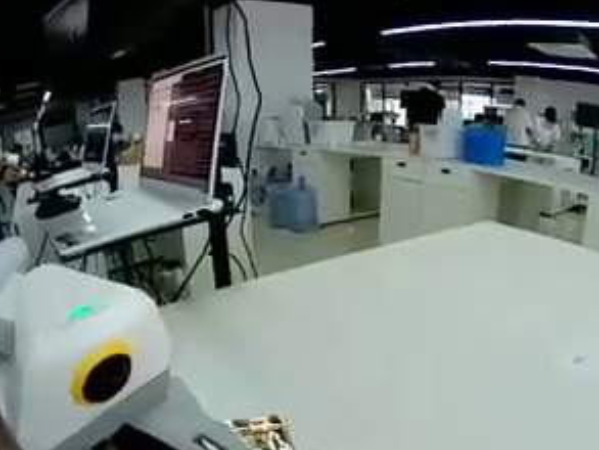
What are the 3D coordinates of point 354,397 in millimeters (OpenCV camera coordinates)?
(53, 165, 389)

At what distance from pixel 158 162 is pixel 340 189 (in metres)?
3.197

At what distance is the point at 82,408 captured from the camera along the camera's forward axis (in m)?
0.129

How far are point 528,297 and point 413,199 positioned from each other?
7.828 ft

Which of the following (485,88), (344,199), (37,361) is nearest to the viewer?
(37,361)

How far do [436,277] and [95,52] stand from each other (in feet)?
2.805

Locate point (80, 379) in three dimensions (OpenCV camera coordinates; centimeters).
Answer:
(-7.4, 4.8, 12.4)

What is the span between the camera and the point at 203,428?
0.173 metres

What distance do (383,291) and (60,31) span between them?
5.103ft

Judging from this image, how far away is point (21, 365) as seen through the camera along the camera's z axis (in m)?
0.115

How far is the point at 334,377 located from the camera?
16.69 inches

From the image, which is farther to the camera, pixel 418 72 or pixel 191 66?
pixel 418 72

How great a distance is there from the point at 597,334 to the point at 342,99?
5.511 metres

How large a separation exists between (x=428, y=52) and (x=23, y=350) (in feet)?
20.052

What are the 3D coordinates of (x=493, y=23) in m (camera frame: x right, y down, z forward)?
(2.192, -2.518, 4.364)

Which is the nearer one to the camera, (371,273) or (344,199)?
(371,273)

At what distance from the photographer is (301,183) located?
3.863 m

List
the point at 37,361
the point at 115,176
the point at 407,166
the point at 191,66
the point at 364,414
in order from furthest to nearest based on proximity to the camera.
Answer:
the point at 407,166 → the point at 115,176 → the point at 191,66 → the point at 364,414 → the point at 37,361

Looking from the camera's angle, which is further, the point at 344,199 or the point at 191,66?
the point at 344,199

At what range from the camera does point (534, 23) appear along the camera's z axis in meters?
4.058

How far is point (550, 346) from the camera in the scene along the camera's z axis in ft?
1.497

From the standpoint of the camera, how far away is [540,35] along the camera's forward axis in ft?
14.541

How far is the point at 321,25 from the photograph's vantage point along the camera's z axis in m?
5.260
